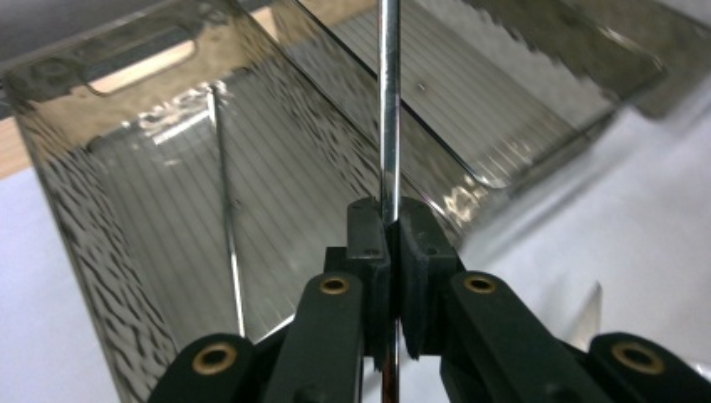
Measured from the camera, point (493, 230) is 25.3 centimetres away.
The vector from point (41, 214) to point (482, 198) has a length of 30.5 centimetres.
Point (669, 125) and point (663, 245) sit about 11.6 centimetres from each other.
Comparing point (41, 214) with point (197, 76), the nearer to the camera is point (41, 214).
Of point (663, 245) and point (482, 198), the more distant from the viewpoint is point (663, 245).
